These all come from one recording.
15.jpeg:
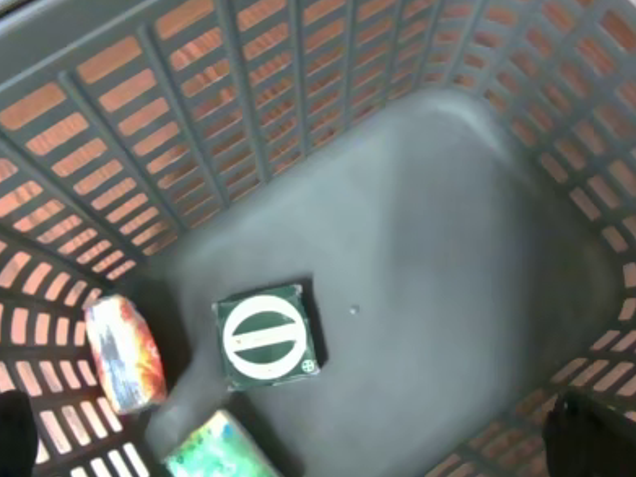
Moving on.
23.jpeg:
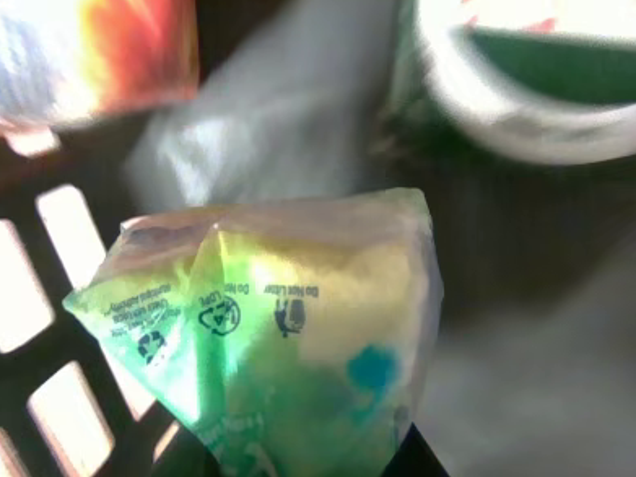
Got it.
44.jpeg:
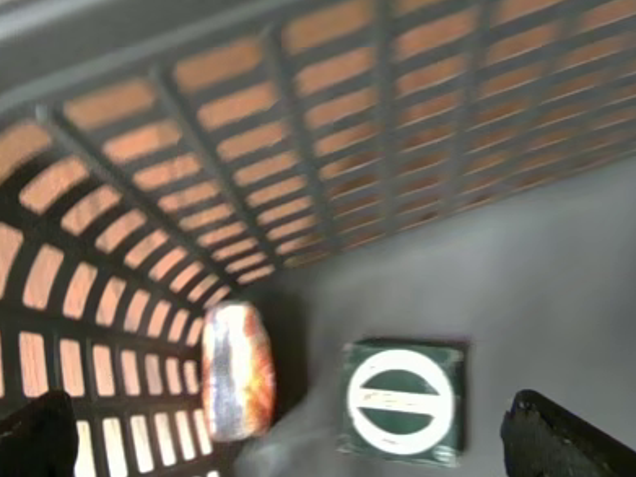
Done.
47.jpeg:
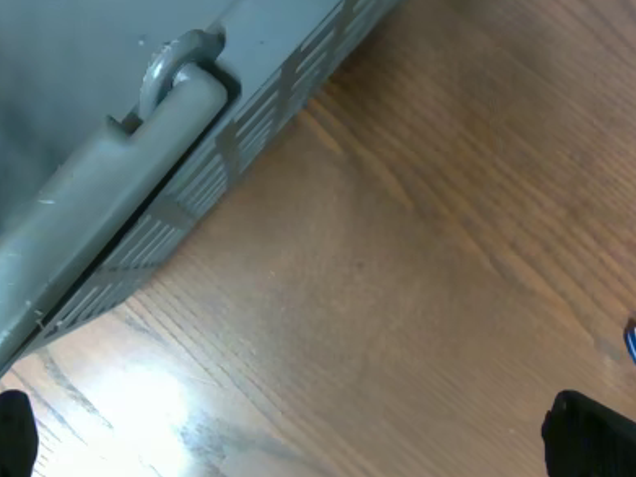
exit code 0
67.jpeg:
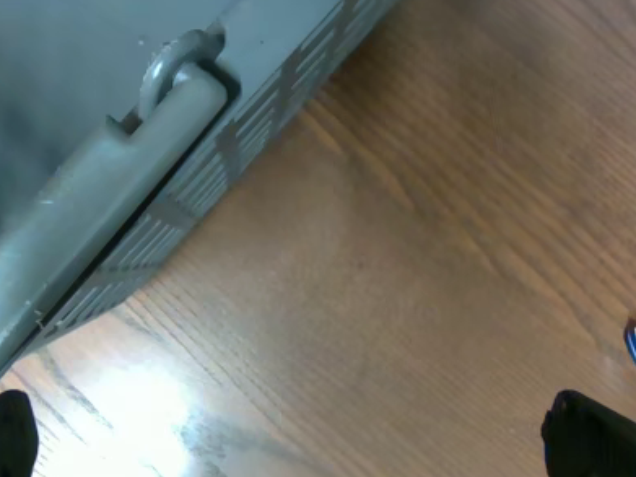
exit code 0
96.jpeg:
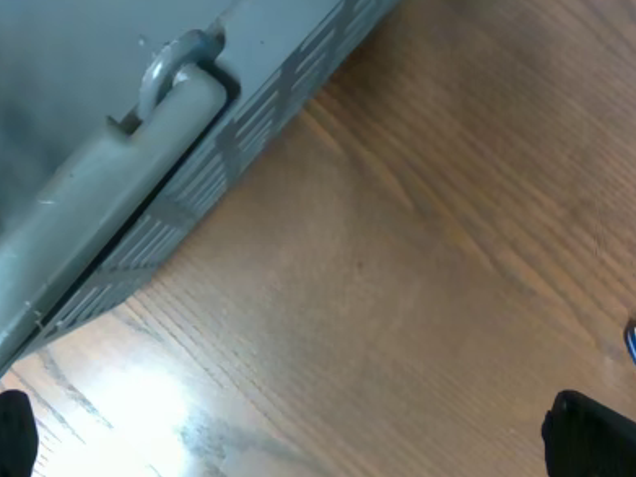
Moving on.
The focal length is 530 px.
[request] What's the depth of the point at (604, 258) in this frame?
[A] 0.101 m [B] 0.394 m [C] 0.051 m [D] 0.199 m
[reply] B
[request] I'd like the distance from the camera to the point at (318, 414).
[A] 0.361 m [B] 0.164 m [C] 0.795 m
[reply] A
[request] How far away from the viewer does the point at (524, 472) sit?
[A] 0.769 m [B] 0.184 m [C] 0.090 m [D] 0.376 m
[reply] D
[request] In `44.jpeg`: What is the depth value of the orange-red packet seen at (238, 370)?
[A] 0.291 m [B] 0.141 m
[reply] A
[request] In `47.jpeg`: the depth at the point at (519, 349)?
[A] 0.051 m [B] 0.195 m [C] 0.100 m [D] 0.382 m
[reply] D
